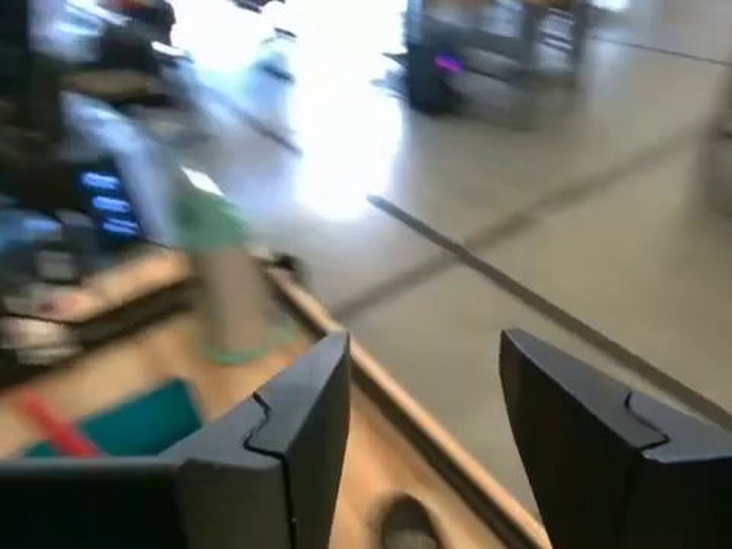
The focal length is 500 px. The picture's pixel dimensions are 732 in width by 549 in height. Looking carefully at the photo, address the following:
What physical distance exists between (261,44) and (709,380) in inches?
183.17

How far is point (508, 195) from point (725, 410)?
60.01 inches

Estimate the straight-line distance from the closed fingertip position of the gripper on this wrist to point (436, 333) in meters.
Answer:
1.837

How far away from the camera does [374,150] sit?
3339 millimetres

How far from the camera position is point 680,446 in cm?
5.9

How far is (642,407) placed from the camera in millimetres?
69

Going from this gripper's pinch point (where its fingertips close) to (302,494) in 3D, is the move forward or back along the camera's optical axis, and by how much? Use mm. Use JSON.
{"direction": "back", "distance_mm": 43}

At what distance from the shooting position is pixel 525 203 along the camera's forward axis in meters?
2.650

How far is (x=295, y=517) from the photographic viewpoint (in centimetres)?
6.3

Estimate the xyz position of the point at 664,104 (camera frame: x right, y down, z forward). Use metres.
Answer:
(2.185, -1.245, 3.496)

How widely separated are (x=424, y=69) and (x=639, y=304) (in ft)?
7.916

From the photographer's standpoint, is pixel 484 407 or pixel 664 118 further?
pixel 664 118

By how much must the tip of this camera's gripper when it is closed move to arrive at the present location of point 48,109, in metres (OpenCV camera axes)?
(-0.178, -0.102, 0.150)

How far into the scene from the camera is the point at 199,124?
3820mm

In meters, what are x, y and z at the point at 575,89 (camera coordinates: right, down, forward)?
(1.557, -1.374, 3.579)

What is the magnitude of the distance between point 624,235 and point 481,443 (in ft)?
4.630

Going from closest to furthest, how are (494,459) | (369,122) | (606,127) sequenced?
(494,459), (606,127), (369,122)

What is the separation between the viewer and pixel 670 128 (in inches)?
125.88

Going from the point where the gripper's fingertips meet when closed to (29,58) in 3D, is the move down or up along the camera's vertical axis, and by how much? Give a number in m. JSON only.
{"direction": "up", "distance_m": 0.127}

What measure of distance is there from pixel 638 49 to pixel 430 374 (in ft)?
14.125

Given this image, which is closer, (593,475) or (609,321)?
(593,475)

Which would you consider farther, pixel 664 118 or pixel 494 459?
pixel 664 118

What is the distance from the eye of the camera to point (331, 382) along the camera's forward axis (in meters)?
0.082

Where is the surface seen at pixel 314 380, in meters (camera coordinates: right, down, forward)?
(-0.008, 0.017, 0.080)

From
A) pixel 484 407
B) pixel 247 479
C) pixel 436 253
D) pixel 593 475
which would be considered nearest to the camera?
pixel 247 479

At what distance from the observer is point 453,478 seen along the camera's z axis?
527mm

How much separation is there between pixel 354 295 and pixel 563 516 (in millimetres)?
2066
